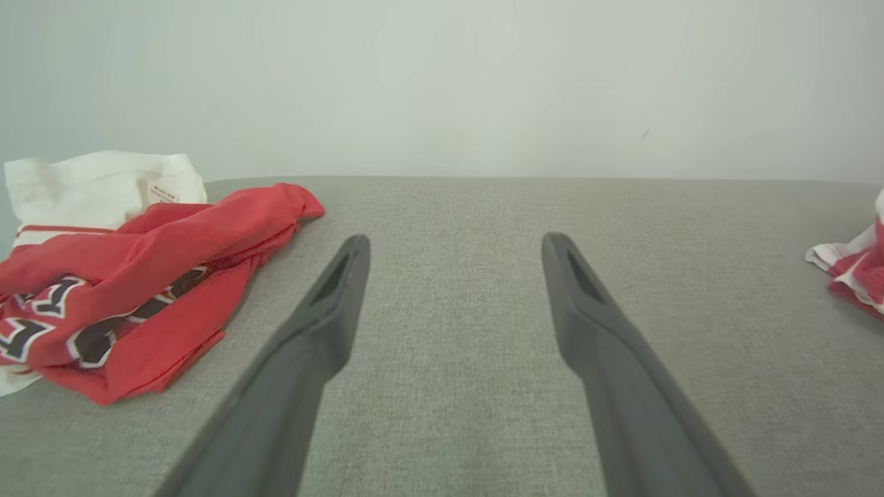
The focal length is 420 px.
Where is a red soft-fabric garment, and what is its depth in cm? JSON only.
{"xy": [103, 307], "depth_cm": 19.5}
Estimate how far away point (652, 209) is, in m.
0.370
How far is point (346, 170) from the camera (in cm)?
61.3
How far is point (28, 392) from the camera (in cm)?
22.0
